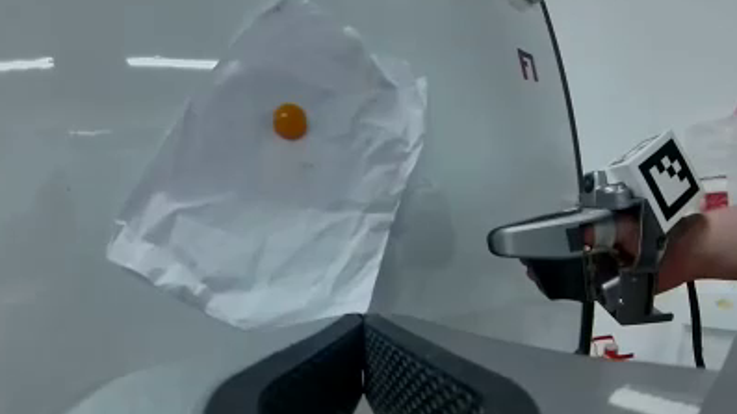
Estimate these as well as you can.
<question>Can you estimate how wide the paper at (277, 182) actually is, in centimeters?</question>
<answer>That'd be about 21.3 centimeters.</answer>
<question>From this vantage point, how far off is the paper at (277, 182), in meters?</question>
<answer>Maybe 0.238 meters.</answer>
